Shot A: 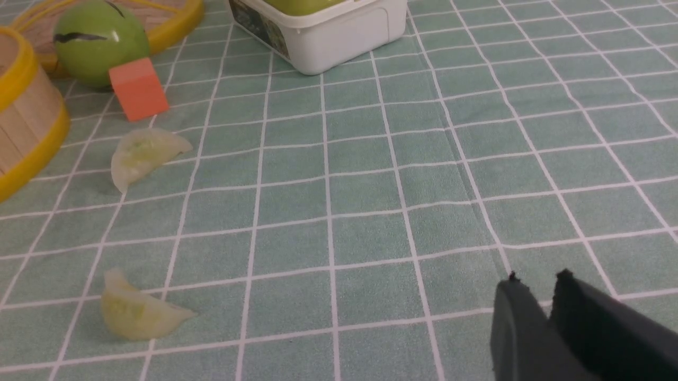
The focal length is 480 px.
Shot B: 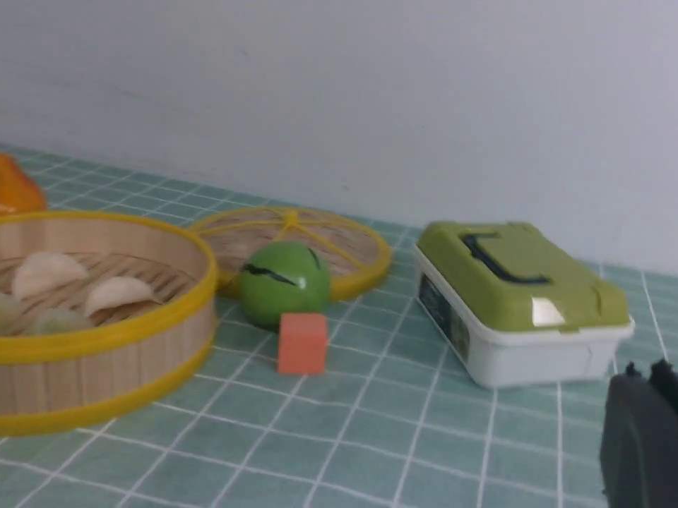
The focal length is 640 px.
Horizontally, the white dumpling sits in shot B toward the left.
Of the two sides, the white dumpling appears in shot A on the left.
